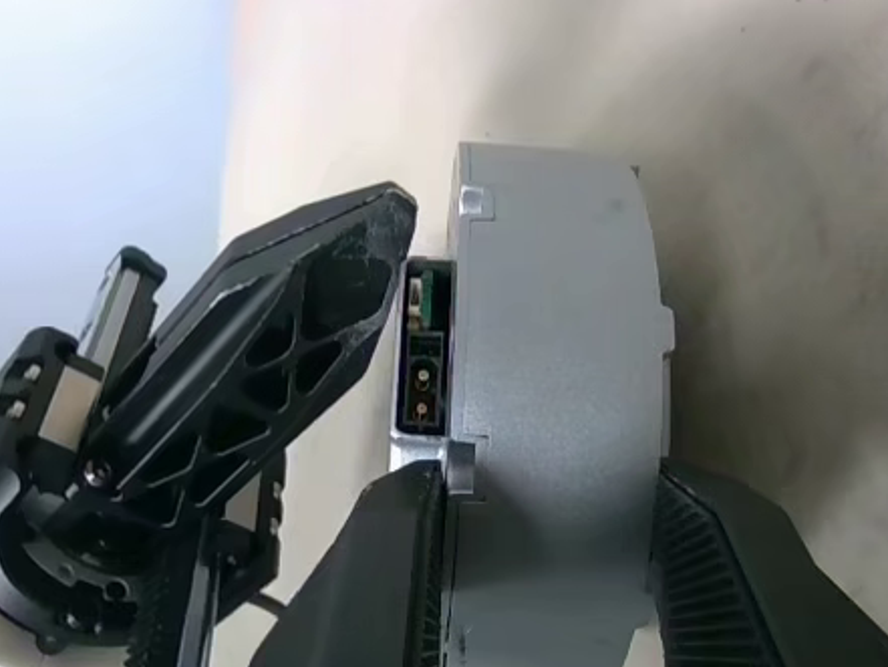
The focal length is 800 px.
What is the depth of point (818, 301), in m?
0.111
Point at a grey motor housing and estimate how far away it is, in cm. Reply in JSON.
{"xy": [552, 412], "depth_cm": 9.0}
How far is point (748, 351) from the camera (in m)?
0.122
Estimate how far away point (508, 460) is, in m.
0.089
